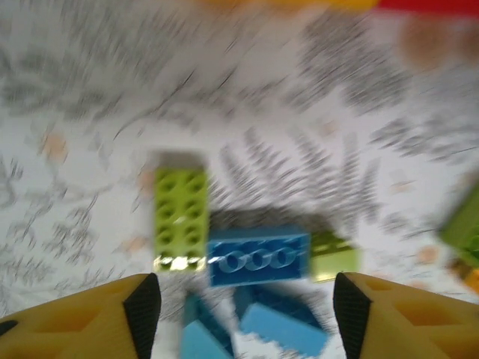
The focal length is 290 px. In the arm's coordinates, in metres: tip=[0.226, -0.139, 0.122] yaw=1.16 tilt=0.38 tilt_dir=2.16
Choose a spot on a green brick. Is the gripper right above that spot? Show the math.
Green brick: pixel (180, 217)
Where the gripper would land: (213, 210)
Gap right in the picture ≈ -0.020 m
Gap up in the picture ≈ 0.002 m
Picture right, in the arm's axes = (cos(yaw), sin(yaw)) = (cos(1.16), sin(1.16)) = (0.399, 0.917)
Picture up, in the arm's axes = (-sin(yaw), cos(yaw)) = (-0.917, 0.399)
Move = gap right × picture right + gap up × picture up = -0.020 × (0.399, 0.917) + 0.002 × (-0.917, 0.399) = (-0.010, -0.018) m
Goal = tip + move = (0.226, -0.139) + (-0.010, -0.018) = (0.216, -0.157) m
Length of the move = √((-0.010)² + (-0.018)²) = 0.021 m
Lined up (within 0.02 m)? 0.021 ≥ 0.02, so no
